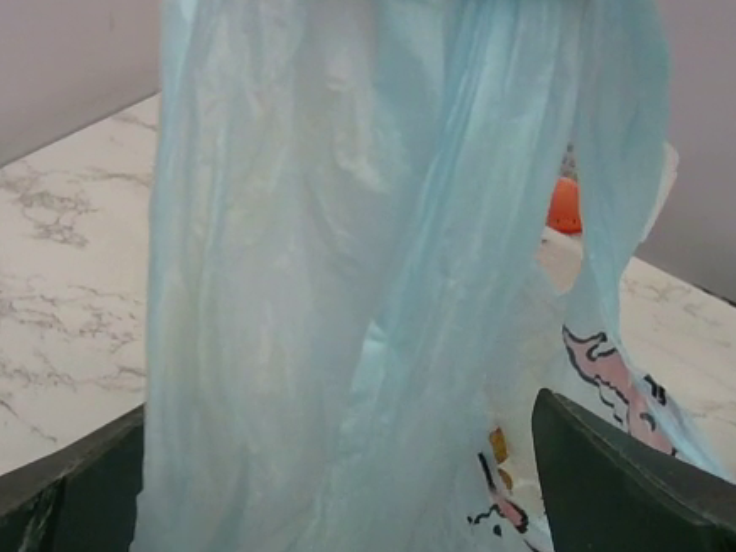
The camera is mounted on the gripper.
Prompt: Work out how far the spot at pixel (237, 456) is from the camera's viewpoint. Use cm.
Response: It's roughly 10.1 centimeters from the lens.

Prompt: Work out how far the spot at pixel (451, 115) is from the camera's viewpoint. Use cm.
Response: It's roughly 9.4 centimeters from the lens.

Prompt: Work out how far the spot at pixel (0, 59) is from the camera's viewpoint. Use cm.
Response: It's roughly 60.8 centimeters from the lens.

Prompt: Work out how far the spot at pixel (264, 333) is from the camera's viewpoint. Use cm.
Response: It's roughly 9.6 centimeters from the lens.

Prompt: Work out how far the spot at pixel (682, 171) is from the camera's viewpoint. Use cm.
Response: It's roughly 71.5 centimeters from the lens.

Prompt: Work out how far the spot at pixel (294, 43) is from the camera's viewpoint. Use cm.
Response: It's roughly 8.7 centimeters from the lens.

